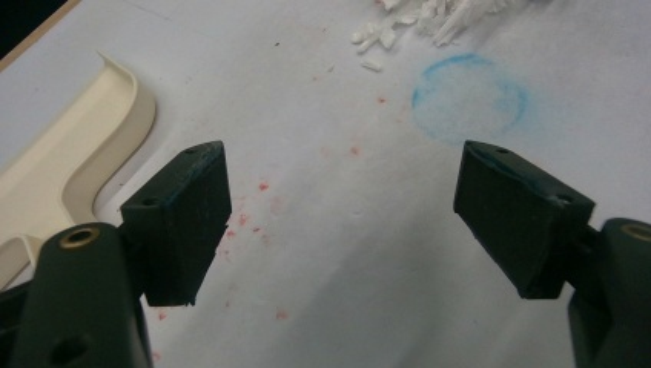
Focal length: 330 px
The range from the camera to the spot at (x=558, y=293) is 7.7 cm.
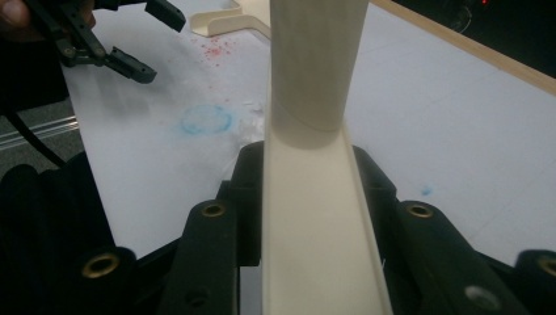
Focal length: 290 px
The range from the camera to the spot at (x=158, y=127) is 26.7 cm.
